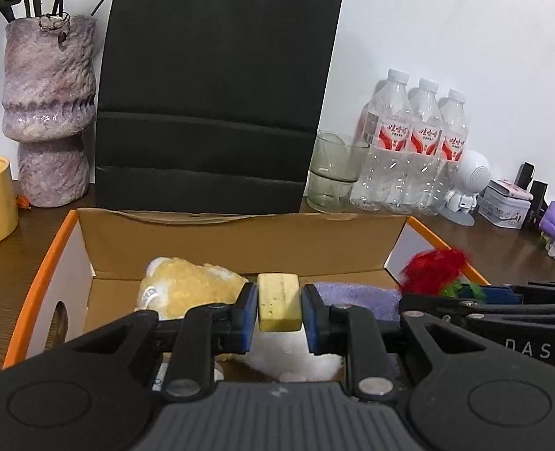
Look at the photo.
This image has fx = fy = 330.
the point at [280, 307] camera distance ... 129 mm
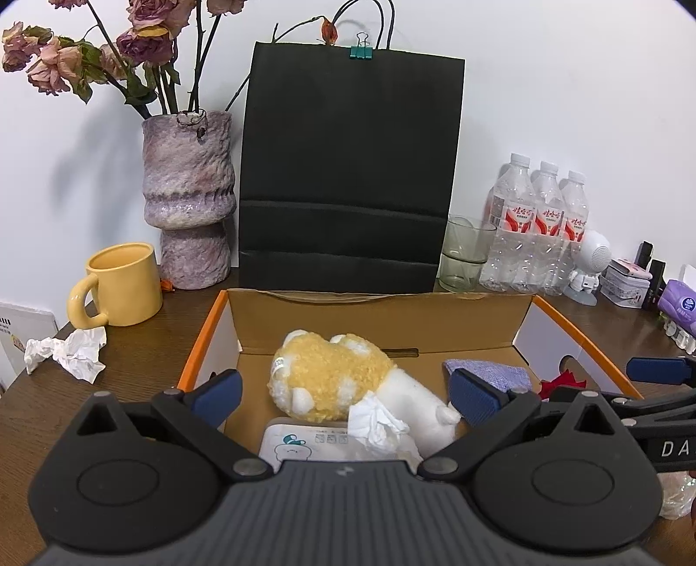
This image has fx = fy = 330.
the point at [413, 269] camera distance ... 406 mm
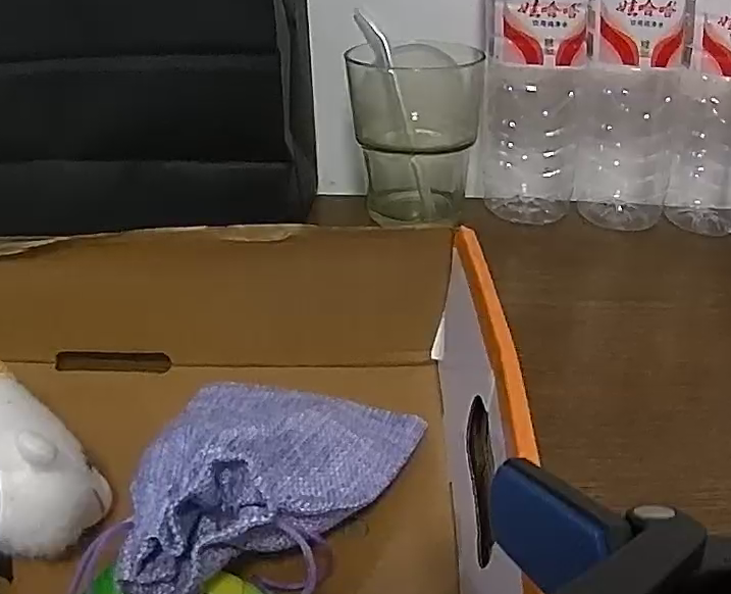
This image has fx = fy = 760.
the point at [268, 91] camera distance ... 387 mm
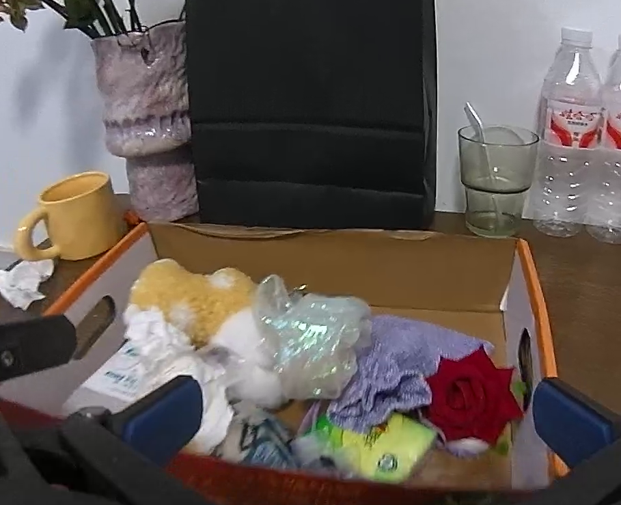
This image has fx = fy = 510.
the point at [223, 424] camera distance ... 277 mm
